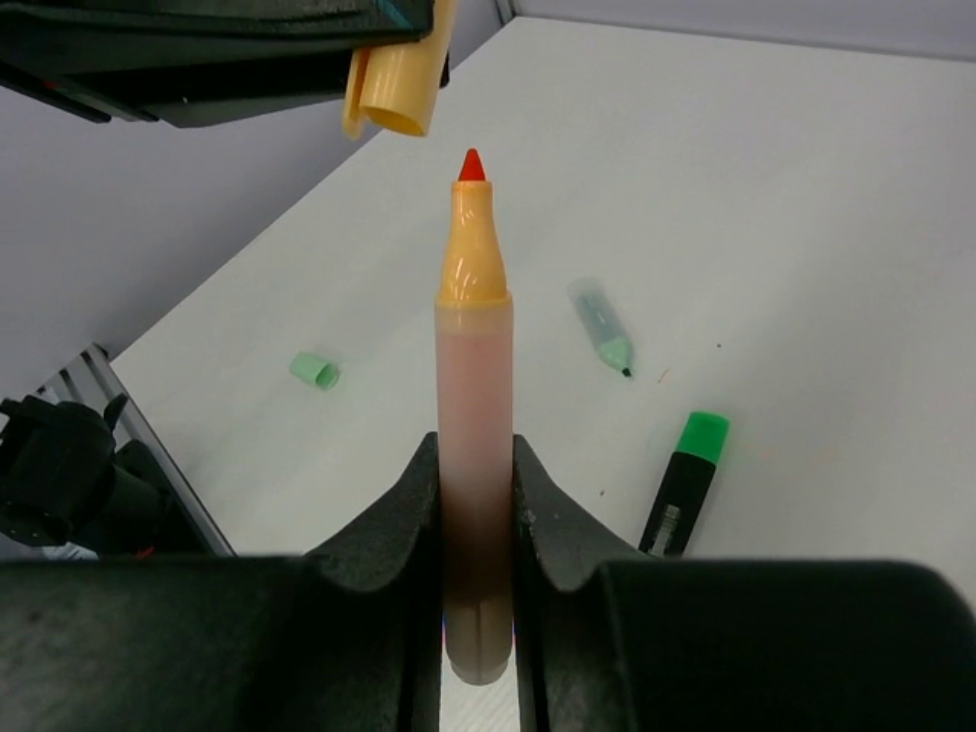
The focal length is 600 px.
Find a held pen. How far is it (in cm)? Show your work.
Pixel: (470, 427)
Opposite edges: (438, 417), (511, 417)
Span in the image = 511 - 438 = 73 px
Real span ≈ 1.3 cm
Distance from the camera = focal length * real span / span in the image = 600 * 1.3 / 73 = 10.7 cm
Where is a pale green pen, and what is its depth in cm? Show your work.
Pixel: (603, 325)
Opposite edges: (588, 339), (620, 322)
Span in the image = sqrt((620 - 588)^2 + (339 - 322)^2) = 36 px
Real span ≈ 2.8 cm
Distance from the camera = focal length * real span / span in the image = 600 * 2.8 / 36 = 46.7 cm
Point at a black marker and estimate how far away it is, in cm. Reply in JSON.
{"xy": [682, 479], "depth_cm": 36.0}
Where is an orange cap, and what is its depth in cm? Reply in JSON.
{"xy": [392, 86], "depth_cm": 11.9}
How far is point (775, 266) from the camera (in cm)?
44.4
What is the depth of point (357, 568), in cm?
7.2
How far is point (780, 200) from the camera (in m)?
0.481
